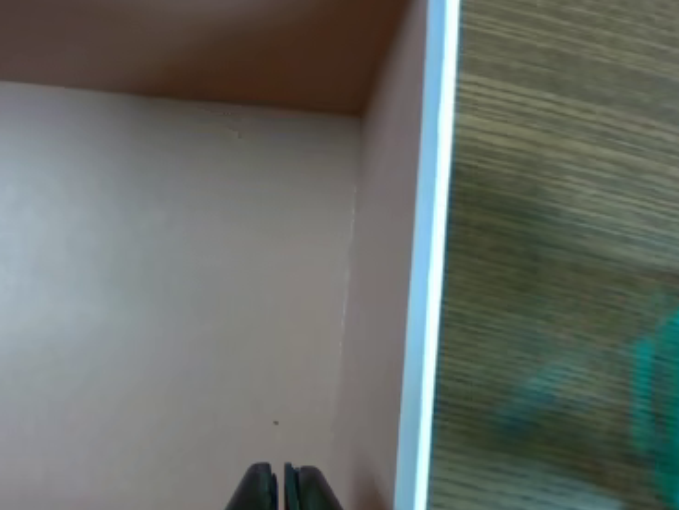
### Tell me the distance from the viewpoint to the surface at (x=652, y=133). Measure in cm.
Approx. 18.9 cm

### Given 10 cm, is the surface at (x=189, y=352) nearer the camera than that?
No

### Can you tell how far the surface at (x=6, y=24) is from the camera (cm)?
Approx. 13.6 cm

### depth from camera for the surface at (x=462, y=218)
Measure in cm.
Approx. 17.9 cm

### How far is the surface at (x=652, y=133) located from the surface at (x=189, y=352) (cm)?
Approx. 15.2 cm

